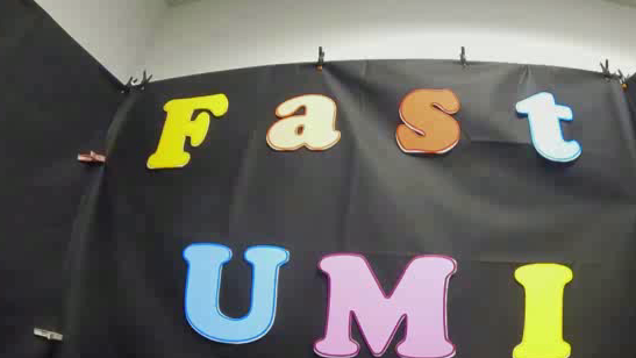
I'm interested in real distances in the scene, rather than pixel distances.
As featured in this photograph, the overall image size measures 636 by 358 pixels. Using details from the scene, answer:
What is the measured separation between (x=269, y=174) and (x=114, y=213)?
59.2 centimetres

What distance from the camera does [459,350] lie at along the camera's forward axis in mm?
787

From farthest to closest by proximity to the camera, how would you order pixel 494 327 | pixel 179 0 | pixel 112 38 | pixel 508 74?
pixel 179 0
pixel 112 38
pixel 508 74
pixel 494 327

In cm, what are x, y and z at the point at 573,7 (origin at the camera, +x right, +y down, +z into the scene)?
(161.7, -141.8, 190.0)

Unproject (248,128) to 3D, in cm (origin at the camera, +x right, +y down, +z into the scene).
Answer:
(-23.7, -19.6, 125.8)

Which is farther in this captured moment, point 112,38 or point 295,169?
point 112,38

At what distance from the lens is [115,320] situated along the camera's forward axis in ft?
3.298

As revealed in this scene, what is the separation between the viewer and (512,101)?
1120mm

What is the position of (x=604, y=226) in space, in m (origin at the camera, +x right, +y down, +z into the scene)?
(0.807, 0.135, 0.855)

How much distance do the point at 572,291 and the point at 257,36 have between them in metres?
2.173

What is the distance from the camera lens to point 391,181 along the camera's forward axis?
41.49 inches

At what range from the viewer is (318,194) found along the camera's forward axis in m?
1.078

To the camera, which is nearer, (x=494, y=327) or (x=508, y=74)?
(x=494, y=327)

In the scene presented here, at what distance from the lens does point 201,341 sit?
928 millimetres

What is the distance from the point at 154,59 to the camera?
2.314 m

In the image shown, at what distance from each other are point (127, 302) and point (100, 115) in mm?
853

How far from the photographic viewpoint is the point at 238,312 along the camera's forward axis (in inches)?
37.40

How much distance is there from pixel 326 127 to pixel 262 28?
1.394 m

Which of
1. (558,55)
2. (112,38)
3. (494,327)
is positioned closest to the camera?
(494,327)

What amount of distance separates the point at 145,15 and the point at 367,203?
2.473 meters

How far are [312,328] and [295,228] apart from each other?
0.313m

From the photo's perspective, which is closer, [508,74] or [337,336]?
[337,336]

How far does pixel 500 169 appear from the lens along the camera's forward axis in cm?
100.8
